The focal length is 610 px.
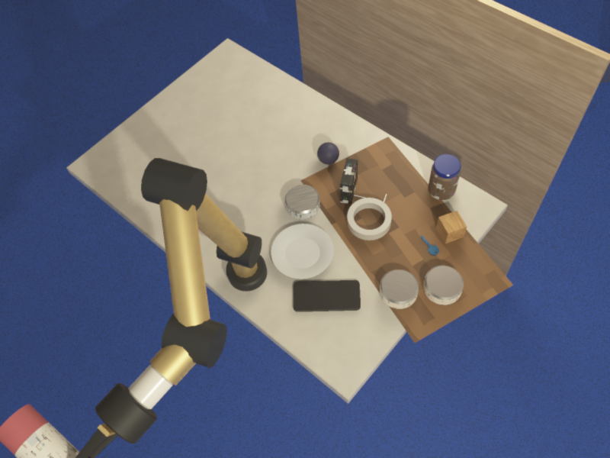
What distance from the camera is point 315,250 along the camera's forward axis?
4.744ft

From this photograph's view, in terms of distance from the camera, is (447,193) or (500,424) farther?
(500,424)

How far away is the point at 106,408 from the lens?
879 millimetres

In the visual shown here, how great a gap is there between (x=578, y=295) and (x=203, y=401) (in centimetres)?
147.1

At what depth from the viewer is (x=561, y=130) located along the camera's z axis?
1630mm

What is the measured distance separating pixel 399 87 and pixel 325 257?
0.797 meters

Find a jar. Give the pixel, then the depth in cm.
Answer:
(444, 177), 141.8 cm

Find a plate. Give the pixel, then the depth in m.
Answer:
(302, 251), 1.447 m

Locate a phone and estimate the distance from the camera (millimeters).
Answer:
[326,295], 1380 millimeters

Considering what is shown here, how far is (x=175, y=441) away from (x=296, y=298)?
3.523ft

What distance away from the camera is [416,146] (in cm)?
213.5

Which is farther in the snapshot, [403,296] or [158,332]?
[158,332]

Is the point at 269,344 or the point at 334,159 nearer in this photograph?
the point at 334,159

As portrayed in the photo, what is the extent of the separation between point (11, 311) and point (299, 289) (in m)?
1.601

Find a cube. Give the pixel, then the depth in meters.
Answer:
(451,227), 1.404 meters

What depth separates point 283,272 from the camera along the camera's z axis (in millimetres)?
1409

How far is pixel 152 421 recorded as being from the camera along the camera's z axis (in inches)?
35.47

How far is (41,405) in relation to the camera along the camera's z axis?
2.259 m

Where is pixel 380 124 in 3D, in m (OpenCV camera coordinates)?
(0.271, -0.372, 2.190)

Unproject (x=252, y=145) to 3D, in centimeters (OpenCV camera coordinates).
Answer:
(-14.1, -22.2, 162.6)

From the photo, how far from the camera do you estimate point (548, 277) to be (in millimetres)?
2390
